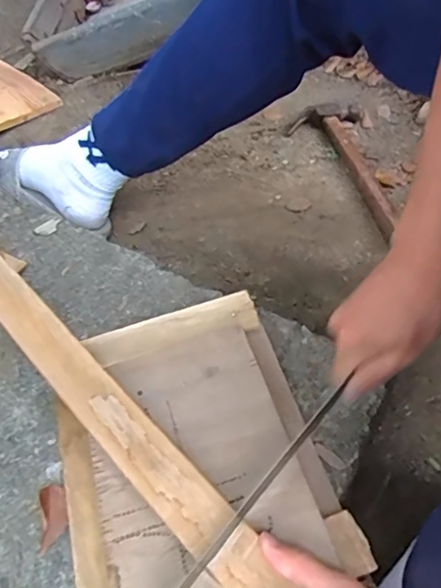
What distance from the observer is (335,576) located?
36.5 centimetres

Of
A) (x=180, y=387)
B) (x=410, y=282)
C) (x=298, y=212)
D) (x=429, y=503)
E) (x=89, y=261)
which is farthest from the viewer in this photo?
(x=298, y=212)

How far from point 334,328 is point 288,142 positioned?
485 mm

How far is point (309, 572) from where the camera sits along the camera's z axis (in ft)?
1.21

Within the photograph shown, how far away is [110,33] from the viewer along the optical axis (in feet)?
2.93

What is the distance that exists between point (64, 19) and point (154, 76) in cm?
64.0

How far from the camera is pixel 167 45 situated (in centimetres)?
59.0

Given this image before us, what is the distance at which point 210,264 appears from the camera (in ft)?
2.36

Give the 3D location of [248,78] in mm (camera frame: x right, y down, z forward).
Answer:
(31, -238, 563)

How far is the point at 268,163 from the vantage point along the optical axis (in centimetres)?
83.3

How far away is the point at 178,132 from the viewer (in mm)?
619

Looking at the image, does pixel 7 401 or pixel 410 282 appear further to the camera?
pixel 7 401

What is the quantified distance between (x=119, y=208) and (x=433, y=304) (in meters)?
0.50

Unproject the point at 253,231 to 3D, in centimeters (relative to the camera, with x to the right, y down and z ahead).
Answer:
(4.6, -9.1, 75.6)

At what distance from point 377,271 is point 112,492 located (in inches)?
11.06

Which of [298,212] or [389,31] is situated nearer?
[389,31]

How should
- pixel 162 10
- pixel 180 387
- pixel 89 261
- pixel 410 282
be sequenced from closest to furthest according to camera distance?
pixel 410 282, pixel 180 387, pixel 89 261, pixel 162 10

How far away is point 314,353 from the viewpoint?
1.750 ft

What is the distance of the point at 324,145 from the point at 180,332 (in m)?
0.47

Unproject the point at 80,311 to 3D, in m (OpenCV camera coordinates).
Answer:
(-0.157, 0.019, 0.585)

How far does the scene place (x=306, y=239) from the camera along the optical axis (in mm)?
731

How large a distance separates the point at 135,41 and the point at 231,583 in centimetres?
87.5

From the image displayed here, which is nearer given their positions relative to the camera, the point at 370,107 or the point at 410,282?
the point at 410,282
